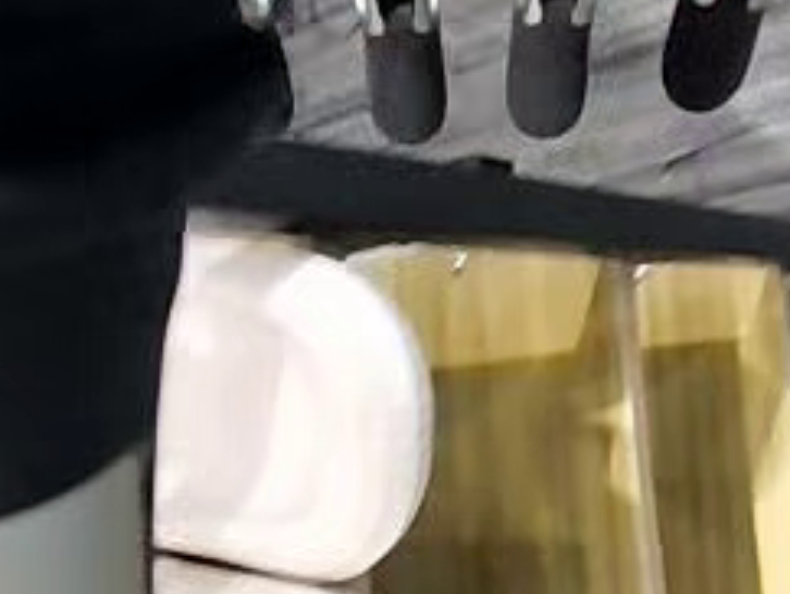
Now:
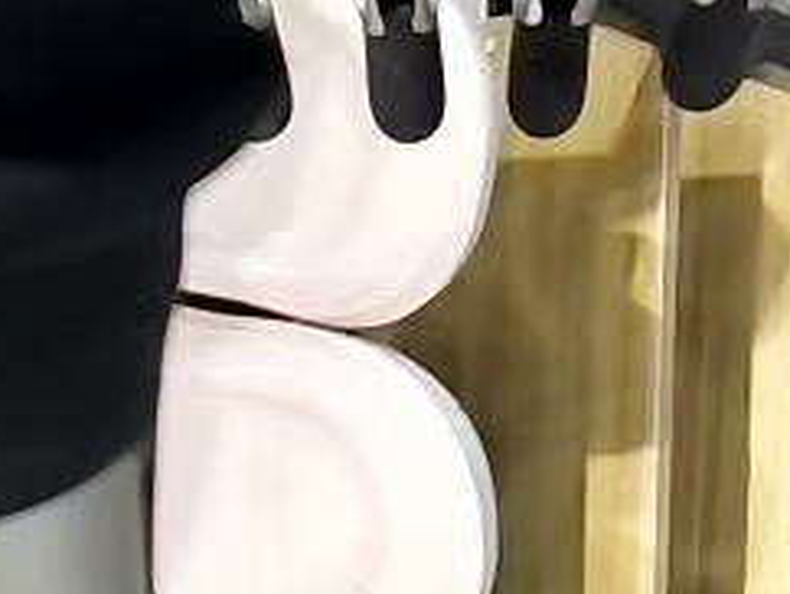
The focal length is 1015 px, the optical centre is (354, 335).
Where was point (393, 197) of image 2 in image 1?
[346, 462]
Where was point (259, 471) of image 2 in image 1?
out of view
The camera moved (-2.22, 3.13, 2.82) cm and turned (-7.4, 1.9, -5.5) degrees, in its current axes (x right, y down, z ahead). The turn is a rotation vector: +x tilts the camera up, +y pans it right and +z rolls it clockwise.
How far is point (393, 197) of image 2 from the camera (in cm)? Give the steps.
In image 1: (346, 462)
Lens distortion: small
Corrected for the turn = (346, 462) rotated by (7.4, -1.9, 5.5) degrees = (307, 328)
Shift in y = 328 − 197 = 131 px
Pixels from centre = 328 − 335 = -7 px
Depth = (focal length × move down − pixels from centre × move ahead) ÷ shift = (1015 × 3.13 − (-7) × 2.82) ÷ 131 = (3176.95 − (-19.74)) ÷ 131 = 3196.69 ÷ 131 = 24.4 cm
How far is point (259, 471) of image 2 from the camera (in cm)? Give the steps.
In image 1: out of view, so can't triangulate
Estimated depth ≈ 28.1 cm
